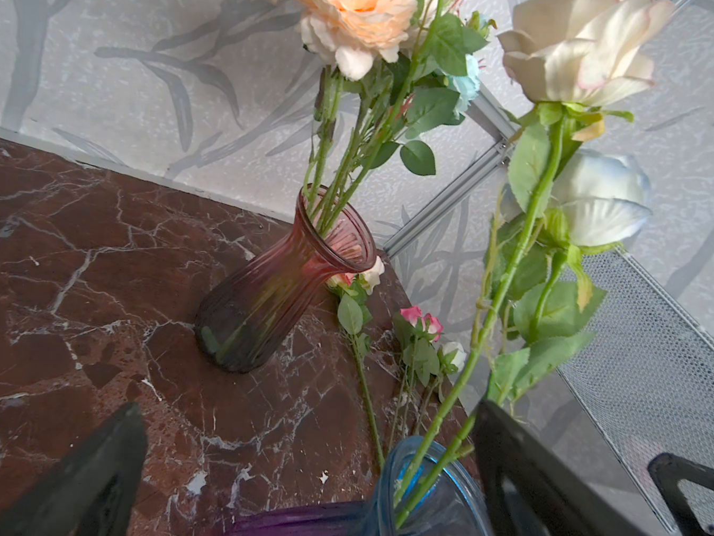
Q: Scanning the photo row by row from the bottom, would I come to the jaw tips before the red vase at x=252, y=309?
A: yes
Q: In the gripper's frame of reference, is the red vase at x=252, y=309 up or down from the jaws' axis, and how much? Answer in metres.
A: 0.162 m down
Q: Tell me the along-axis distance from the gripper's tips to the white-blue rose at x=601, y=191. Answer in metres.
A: 0.131 m
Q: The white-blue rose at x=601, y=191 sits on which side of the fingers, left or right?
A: right
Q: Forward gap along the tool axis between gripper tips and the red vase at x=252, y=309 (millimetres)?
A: 233 mm
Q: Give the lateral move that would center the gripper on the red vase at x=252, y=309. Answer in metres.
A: 0.059 m left
